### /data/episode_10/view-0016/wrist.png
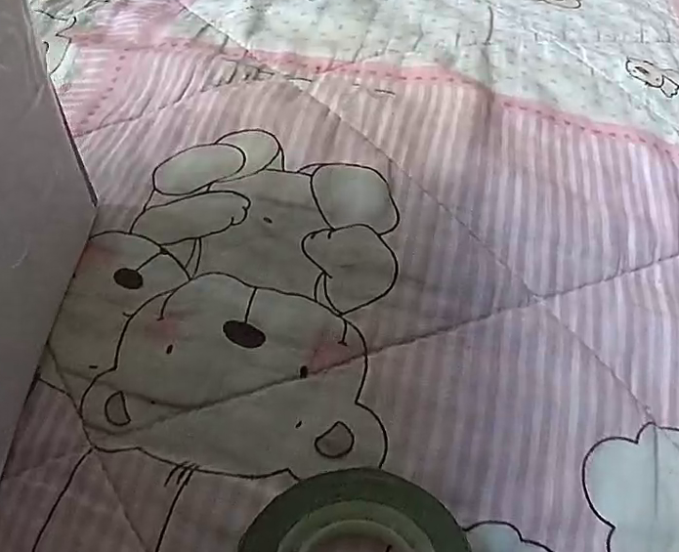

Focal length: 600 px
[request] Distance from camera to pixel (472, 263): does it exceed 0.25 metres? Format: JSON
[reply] {"answer": false}
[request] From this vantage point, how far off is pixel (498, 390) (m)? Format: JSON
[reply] {"answer_m": 0.141}
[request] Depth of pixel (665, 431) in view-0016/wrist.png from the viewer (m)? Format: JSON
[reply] {"answer_m": 0.134}
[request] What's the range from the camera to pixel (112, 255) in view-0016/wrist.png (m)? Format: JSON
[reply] {"answer_m": 0.168}
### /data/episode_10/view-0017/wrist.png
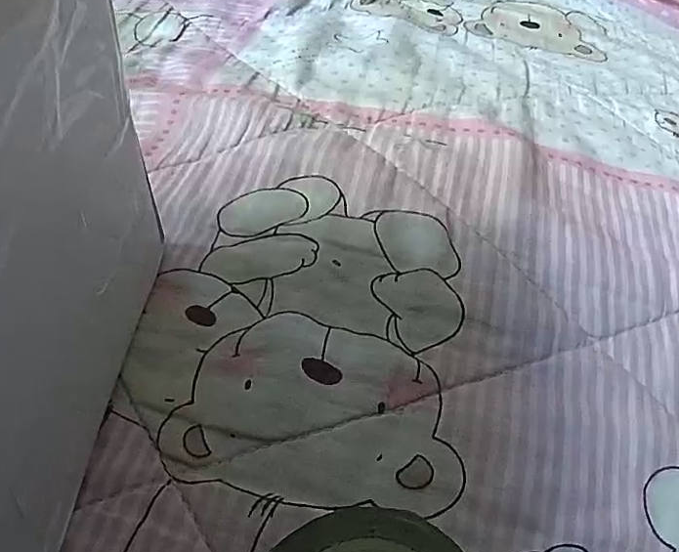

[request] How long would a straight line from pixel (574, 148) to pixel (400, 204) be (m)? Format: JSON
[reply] {"answer_m": 0.086}
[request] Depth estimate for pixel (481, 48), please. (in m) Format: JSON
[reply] {"answer_m": 0.292}
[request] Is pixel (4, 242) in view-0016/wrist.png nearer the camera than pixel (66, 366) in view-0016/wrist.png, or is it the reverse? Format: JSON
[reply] {"answer": "pixel (4, 242) in view-0016/wrist.png"}
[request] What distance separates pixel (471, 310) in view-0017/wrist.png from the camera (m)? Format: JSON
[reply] {"answer_m": 0.170}
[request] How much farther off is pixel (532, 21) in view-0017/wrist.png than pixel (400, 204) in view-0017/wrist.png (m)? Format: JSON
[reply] {"answer_m": 0.126}
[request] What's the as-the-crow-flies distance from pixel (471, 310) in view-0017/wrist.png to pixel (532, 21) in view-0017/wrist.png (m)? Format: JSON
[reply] {"answer_m": 0.242}
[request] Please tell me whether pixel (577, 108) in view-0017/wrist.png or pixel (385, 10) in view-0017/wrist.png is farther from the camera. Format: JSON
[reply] {"answer": "pixel (385, 10) in view-0017/wrist.png"}
